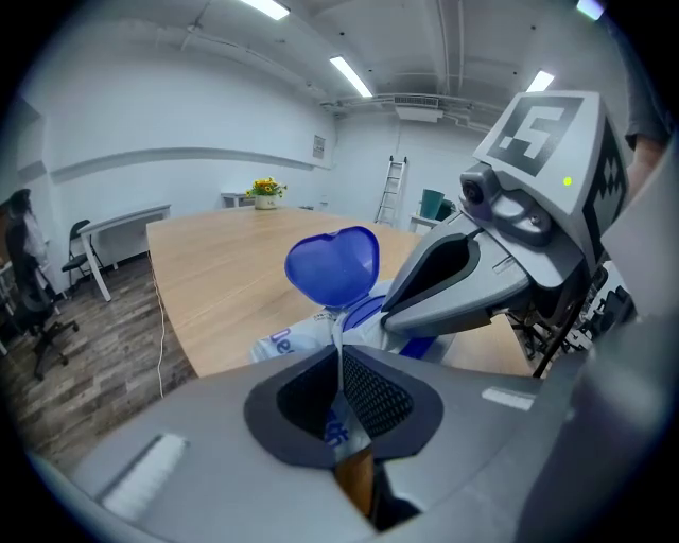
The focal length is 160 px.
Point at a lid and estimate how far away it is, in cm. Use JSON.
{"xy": [335, 268], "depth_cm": 15.6}
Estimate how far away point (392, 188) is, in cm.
354.3
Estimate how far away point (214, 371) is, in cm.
9.5
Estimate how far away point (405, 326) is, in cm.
10.4
